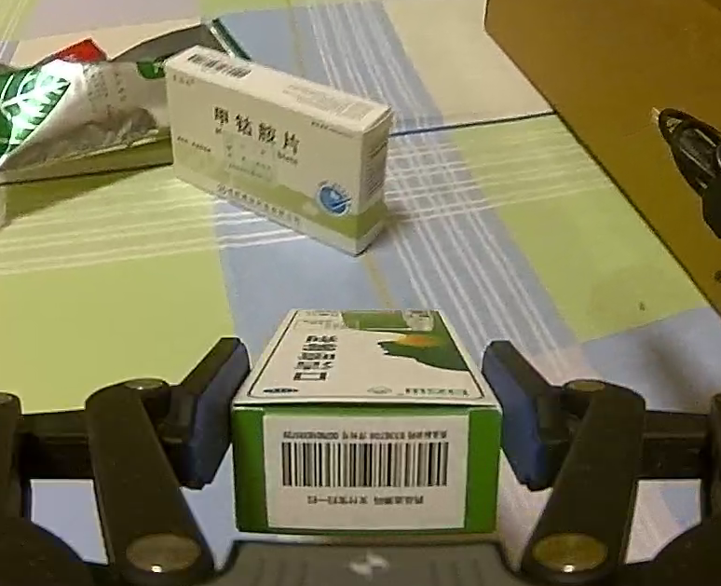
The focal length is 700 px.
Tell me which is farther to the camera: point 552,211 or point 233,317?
point 552,211

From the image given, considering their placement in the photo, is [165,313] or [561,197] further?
[561,197]

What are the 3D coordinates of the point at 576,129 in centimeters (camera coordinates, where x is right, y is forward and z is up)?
(13.4, 40.9, 9.9)

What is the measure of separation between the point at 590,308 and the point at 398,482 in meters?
0.23

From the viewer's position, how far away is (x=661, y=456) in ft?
0.31

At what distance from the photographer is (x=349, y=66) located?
1.477 feet

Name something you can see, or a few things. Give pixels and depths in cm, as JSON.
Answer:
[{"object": "white medicine box", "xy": [280, 143], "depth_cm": 31.7}, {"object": "bench", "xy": [85, 329], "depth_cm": 29.7}, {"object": "green box", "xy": [364, 422], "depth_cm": 11.7}]

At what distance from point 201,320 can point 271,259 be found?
4.9cm

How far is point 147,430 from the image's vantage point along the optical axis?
9.1cm

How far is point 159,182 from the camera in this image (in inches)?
14.52

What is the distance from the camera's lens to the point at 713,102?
28.0 centimetres

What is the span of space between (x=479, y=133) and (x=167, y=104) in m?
0.18

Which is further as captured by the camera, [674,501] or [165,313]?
[165,313]

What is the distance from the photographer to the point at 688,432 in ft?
0.31

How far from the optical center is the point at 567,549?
0.07 metres

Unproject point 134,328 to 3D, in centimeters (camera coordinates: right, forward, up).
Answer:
(-10.0, 29.9, -1.8)

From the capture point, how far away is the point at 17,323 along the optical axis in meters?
0.29

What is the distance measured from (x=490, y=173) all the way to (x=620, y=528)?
1.093 ft
